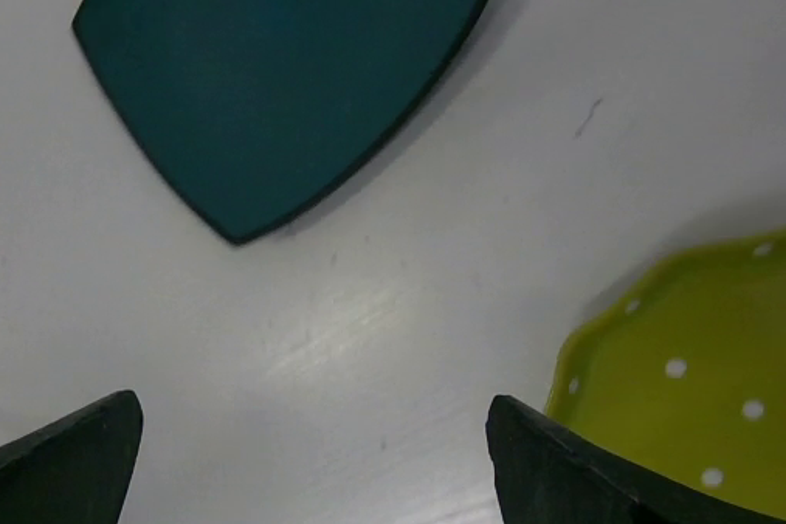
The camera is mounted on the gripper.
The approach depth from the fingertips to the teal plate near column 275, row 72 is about 206mm.
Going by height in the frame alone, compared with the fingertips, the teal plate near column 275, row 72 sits higher.
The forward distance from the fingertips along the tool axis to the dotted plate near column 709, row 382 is 62mm.
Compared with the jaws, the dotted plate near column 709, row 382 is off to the right.
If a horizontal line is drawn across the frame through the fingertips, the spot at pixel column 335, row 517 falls below it.
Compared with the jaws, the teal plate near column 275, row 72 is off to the left.
